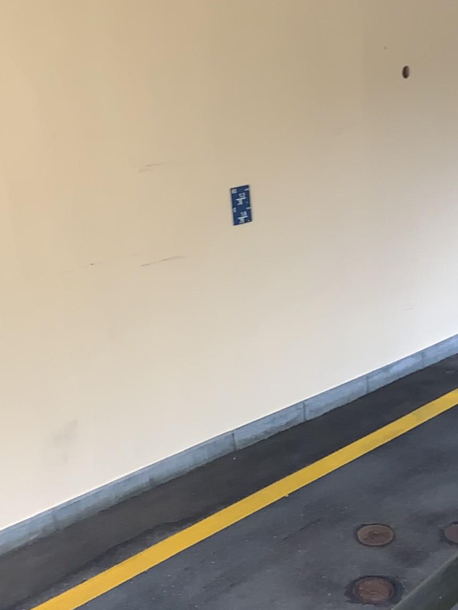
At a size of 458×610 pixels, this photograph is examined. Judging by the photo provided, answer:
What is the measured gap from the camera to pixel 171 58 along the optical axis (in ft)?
15.2

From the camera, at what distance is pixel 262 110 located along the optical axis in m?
5.02

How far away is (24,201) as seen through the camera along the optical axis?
14.1 feet

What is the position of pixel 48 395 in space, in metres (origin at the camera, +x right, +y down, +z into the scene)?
(-0.98, 0.49, 4.56)

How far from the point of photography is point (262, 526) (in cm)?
455

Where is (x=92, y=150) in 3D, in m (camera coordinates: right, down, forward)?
(-0.72, -0.81, 4.46)

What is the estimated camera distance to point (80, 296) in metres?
4.57

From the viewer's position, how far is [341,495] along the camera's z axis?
4771mm

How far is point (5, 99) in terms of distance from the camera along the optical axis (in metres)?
4.12

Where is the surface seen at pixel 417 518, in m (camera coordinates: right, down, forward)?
(1.00, 1.14, 4.41)

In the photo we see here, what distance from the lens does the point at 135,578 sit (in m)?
4.18

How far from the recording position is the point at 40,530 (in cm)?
463
